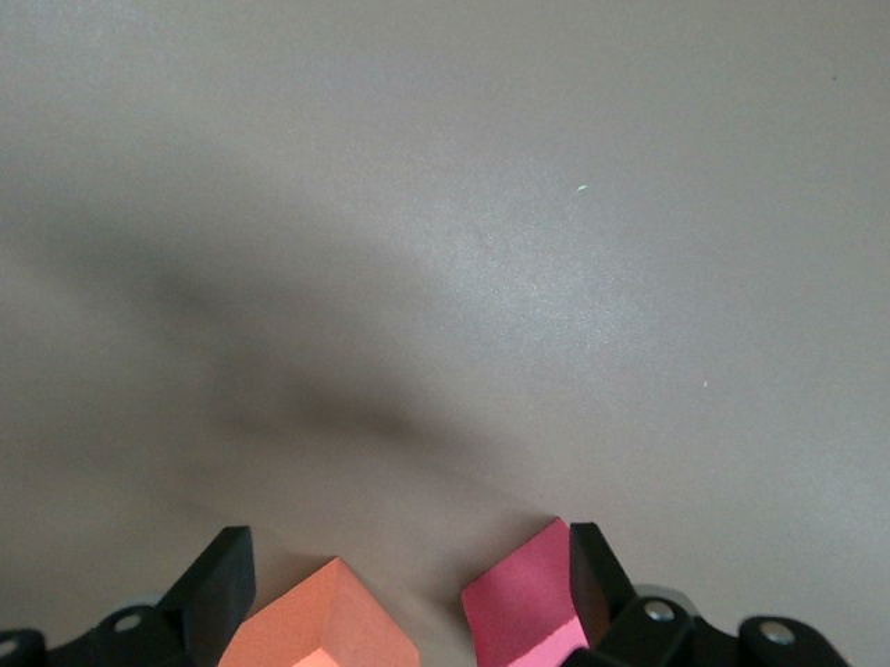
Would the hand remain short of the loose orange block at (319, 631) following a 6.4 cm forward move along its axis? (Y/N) N.
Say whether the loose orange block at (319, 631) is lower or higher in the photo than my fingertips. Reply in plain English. In the photo, the loose orange block at (319, 631) appears lower than the fingertips.
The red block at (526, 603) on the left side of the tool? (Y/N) N.
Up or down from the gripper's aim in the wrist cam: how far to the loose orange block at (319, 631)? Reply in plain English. Jog 5.2 cm down.
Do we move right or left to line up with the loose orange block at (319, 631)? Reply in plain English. Confirmed: left.
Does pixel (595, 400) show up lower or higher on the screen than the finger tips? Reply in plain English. Pixel (595, 400) is higher in the 2D image.
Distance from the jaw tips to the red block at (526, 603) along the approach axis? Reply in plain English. Something like 4.3 cm.
